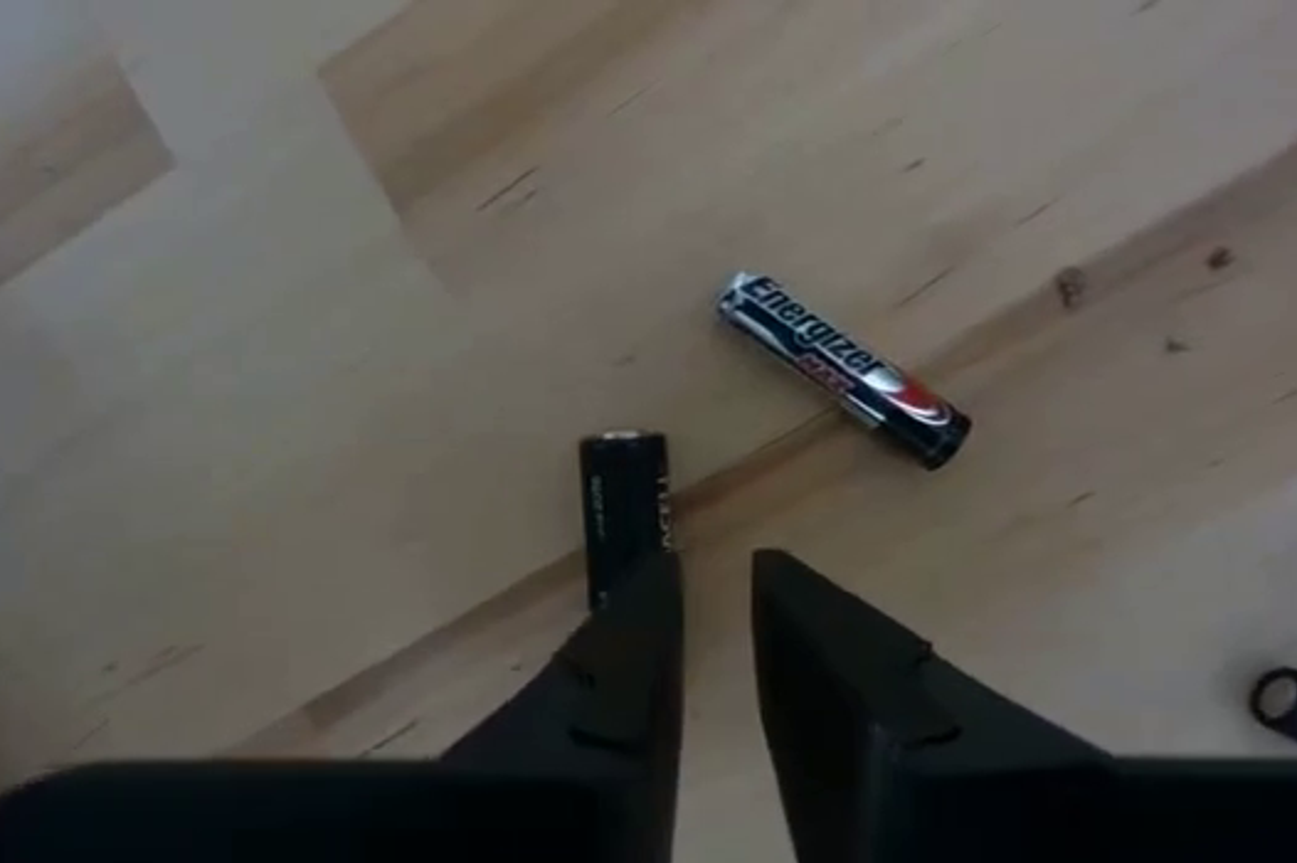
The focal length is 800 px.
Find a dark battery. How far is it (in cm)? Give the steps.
Location: (627, 496)
Edge pixels: (585, 521), (668, 517)
Size in the image = sqrt((668 - 585)^2 + (521 - 517)^2) = 83 px
Physical size ≈ 1.3 cm
Distance from the camera = focal length * physical size / size in the image = 800 * 1.3 / 83 = 12.5 cm
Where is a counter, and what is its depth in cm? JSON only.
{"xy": [210, 371], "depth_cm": 14.0}
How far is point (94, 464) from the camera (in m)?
0.143
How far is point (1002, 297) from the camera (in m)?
0.128
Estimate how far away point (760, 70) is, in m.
0.128
